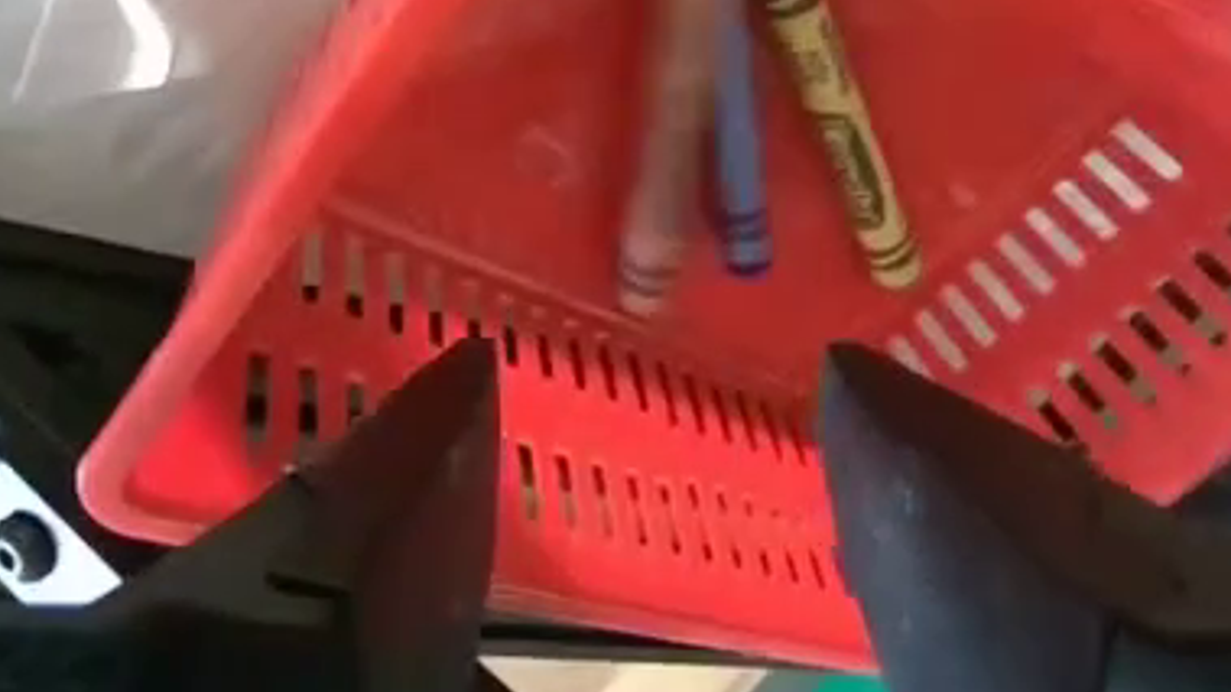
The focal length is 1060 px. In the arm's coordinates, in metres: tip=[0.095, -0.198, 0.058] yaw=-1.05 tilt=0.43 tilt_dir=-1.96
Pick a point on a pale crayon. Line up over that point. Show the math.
Pale crayon: pixel (664, 99)
Going straight down, the gripper lands at: (511, 55)
Offset right in the image ≈ 0.023 m
Offset up in the image ≈ -0.008 m
Image right, in the arm's axes = (cos(yaw), sin(yaw)) = (cos(-1.05), sin(-1.05)) = (0.498, -0.867)
Image up, in the arm's axes = (-sin(yaw), cos(yaw)) = (0.867, 0.498)
Move = offset right · image right + offset up · image up = 0.023 · (0.498, -0.867) + (-0.008) · (0.867, 0.498) = (0.005, -0.024) m
Goal = tip + move = (0.095, -0.198) + (0.005, -0.024) = (0.100, -0.222) m
Distance to move = √(0.005² + (-0.024)²) = 0.025 m
Lined up already (within 0.02 m)? 0.025 ≥ 0.02, so no
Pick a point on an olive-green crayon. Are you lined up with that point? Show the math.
Olive-green crayon: pixel (826, 115)
Going straight down, the gripper lands at: (511, 55)
Offset right in the image ≈ 0.052 m
Offset up in the image ≈ -0.016 m
Image right, in the arm's axes = (cos(yaw), sin(yaw)) = (cos(-1.05), sin(-1.05)) = (0.498, -0.867)
Image up, in the arm's axes = (-sin(yaw), cos(yaw)) = (0.867, 0.498)
Move = offset right · image right + offset up · image up = 0.052 · (0.498, -0.867) + (-0.016) · (0.867, 0.498) = (0.012, -0.053) m
Goal = tip + move = (0.095, -0.198) + (0.012, -0.053) = (0.107, -0.251) m
Distance to move = √(0.012² + (-0.053)²) = 0.054 m
Lined up (within 0.02 m)? 0.054 ≥ 0.02, so no
